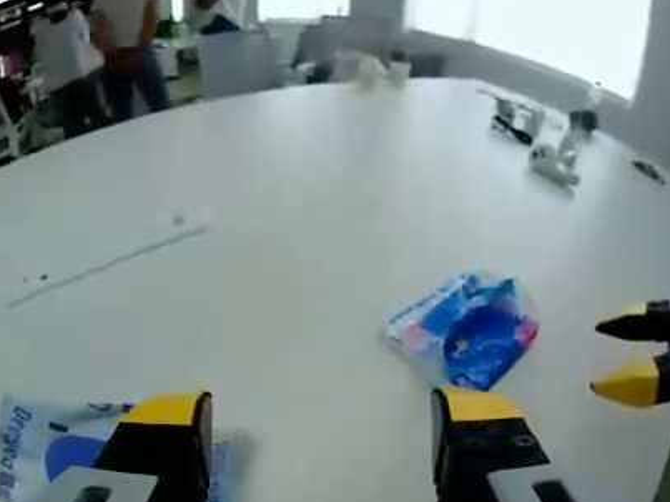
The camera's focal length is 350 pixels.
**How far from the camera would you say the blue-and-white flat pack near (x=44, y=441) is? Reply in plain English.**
175 millimetres.

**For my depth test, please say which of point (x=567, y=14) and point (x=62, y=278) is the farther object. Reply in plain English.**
That's point (x=567, y=14).

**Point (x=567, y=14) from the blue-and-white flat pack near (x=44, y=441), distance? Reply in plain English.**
Somewhere around 2488 millimetres.

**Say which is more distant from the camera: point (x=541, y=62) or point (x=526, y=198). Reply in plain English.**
The farther one is point (x=541, y=62).

